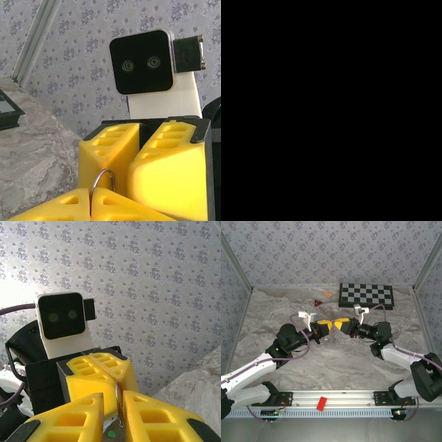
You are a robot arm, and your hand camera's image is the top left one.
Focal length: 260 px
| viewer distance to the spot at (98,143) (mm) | 136 |
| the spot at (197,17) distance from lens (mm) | 652 |
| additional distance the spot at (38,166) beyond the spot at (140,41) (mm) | 375 |
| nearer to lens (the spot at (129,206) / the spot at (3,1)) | spot at (129,206) |
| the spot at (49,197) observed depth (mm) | 493 |
